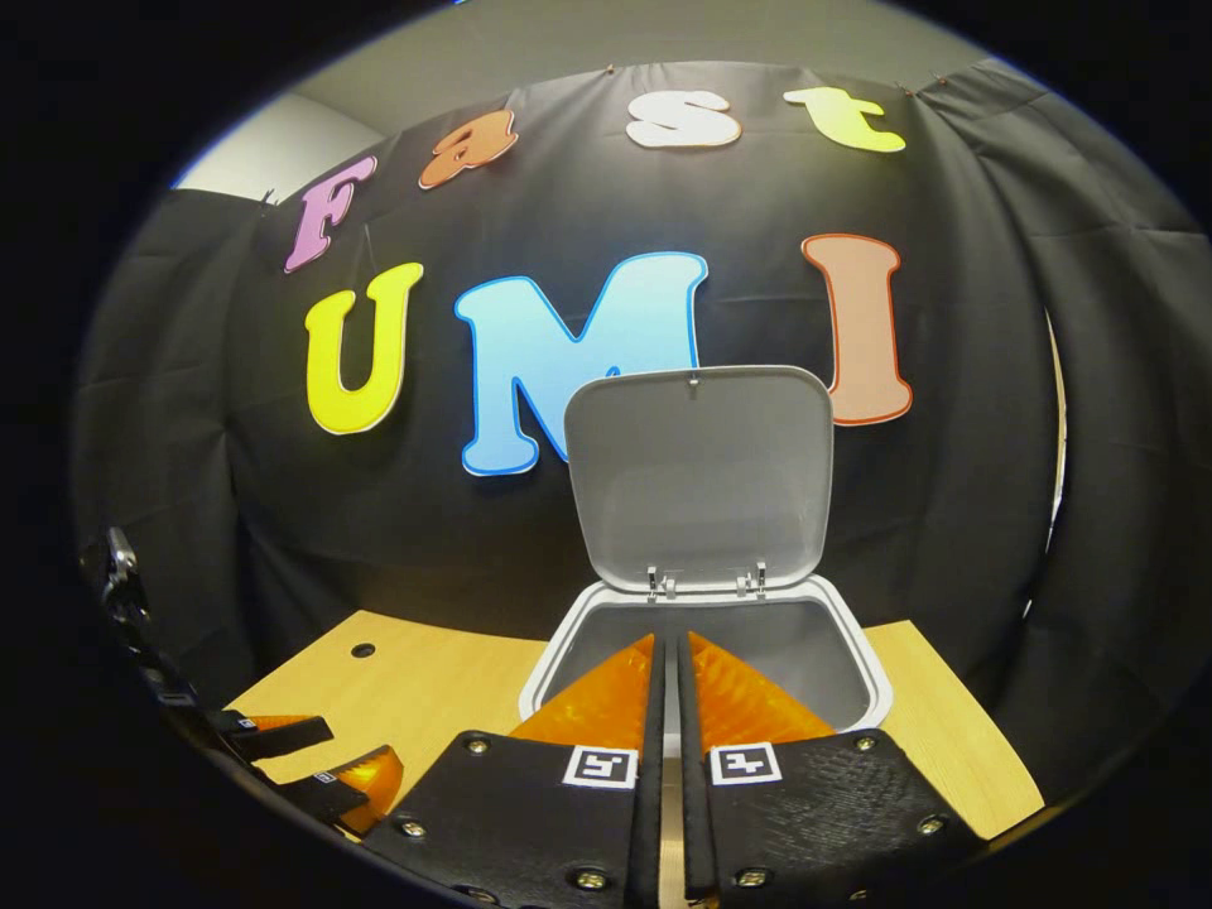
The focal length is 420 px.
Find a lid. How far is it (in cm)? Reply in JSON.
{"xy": [700, 443], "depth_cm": 26.1}
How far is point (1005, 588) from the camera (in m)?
0.534
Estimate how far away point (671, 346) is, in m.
0.446
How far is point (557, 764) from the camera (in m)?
0.062
